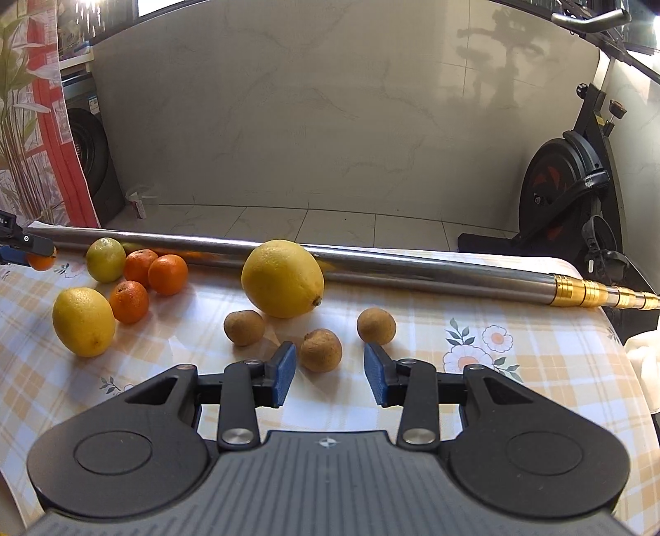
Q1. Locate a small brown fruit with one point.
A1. [321, 349]

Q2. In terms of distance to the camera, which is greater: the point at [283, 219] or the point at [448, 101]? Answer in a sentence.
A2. The point at [283, 219] is further away.

